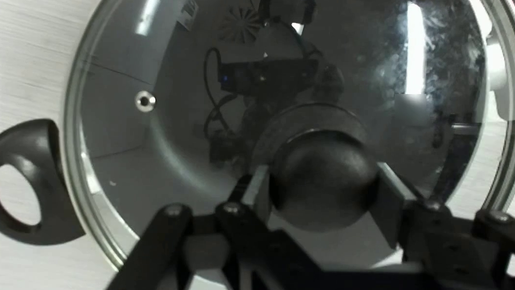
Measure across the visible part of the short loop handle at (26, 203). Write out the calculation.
True size ~ 7.9 cm
Opposite edges: (6, 129), (37, 245)
Size in pixels = sqrt((37 - 6)**2 + (245 - 129)**2) = 120 px
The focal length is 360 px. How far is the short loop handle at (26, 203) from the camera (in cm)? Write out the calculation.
Depth = focal length * true size / size in pixels = 360 * 7.9 / 120 = 23.7 cm
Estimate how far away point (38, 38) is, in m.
0.30
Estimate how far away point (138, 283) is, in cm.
8.7
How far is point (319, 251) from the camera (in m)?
0.20
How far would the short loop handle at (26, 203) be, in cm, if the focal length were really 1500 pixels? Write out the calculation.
Depth = focal length * true size / size in pixels = 1500 * 7.9 / 120 = 98.8 cm
